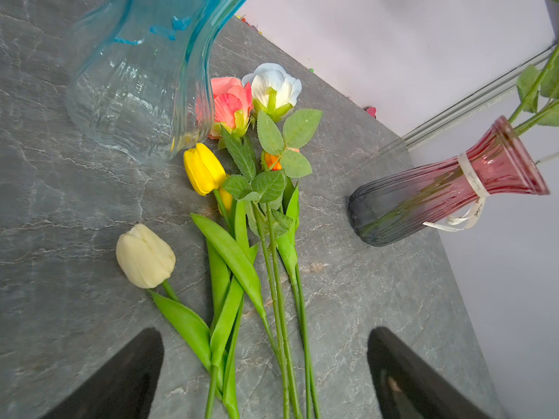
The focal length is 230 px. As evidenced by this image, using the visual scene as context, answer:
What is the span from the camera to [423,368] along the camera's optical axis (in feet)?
0.239

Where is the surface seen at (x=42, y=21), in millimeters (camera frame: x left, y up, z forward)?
(217, 162, 196)

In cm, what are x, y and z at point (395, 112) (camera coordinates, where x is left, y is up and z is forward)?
(-34.1, 27.1, 72.8)

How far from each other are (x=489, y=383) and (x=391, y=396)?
0.695m

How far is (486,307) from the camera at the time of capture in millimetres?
606

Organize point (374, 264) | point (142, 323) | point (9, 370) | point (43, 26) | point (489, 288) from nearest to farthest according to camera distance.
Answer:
point (9, 370), point (142, 323), point (43, 26), point (374, 264), point (489, 288)

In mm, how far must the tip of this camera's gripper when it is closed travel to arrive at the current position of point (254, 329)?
152

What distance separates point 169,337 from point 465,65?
32.39 inches

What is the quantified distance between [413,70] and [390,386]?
713 mm

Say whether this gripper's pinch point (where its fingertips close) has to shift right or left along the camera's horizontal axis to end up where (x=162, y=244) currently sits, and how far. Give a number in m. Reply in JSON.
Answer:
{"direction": "left", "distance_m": 0.082}

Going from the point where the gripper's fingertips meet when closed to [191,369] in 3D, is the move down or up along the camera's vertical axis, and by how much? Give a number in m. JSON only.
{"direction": "down", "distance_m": 0.071}

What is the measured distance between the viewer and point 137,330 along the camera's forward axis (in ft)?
0.558

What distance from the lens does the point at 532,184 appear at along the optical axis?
0.282 meters

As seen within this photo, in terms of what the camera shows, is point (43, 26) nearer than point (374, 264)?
Yes

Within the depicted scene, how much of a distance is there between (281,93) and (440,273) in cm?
56.4

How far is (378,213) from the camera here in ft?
1.269

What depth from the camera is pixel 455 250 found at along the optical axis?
66.7 cm

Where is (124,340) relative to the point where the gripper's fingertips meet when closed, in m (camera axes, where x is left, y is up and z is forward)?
(0.105, -0.040, 0.068)

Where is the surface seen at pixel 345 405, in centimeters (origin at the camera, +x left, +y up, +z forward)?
(-7.3, -20.7, 27.5)

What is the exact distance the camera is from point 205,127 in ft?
0.666

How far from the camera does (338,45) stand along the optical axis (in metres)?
0.527

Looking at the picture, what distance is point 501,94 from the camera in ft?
2.183

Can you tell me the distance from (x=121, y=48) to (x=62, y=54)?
126 millimetres

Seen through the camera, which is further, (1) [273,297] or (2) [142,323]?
(1) [273,297]

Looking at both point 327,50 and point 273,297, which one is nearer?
point 273,297

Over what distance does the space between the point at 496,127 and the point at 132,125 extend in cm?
38.5

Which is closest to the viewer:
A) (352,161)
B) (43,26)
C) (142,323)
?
(142,323)
